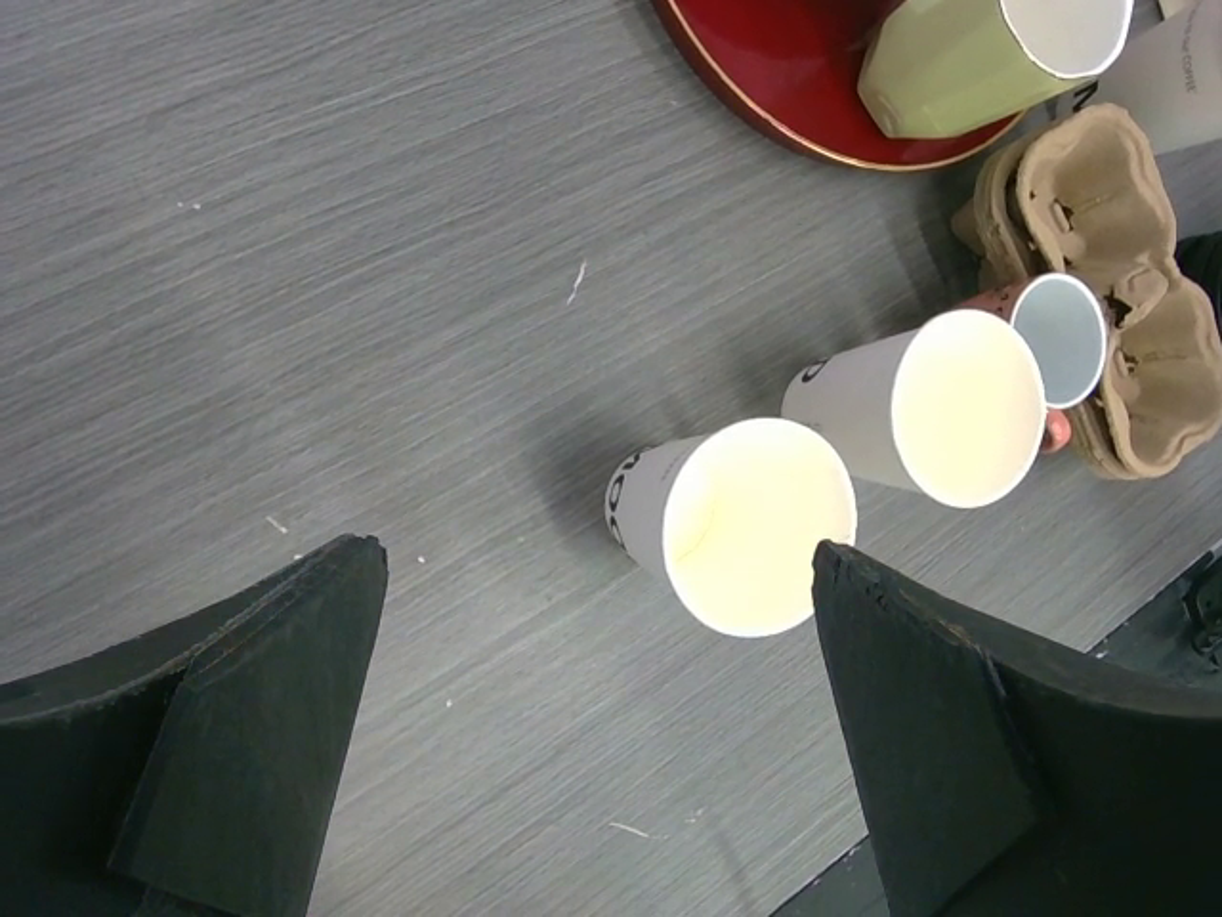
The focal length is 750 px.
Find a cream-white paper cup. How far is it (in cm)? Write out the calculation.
Position in the image: (936, 409)
Opposite edges: (890, 338), (954, 506)
Size in pixels = sqrt((954 - 890)^2 + (506 - 338)^2) = 180 px
Physical size: about 8.0 cm
Depth = focal length * physical size / size in pixels = 750 * 8.0 / 180 = 33.3 cm
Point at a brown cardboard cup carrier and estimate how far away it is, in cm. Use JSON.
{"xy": [1072, 199], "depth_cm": 44.8}
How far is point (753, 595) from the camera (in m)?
0.315
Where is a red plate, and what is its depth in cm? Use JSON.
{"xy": [778, 58], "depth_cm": 41.5}
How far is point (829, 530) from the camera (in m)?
0.315
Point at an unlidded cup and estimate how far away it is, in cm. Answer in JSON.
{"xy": [722, 514], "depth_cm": 39.2}
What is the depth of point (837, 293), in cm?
43.8
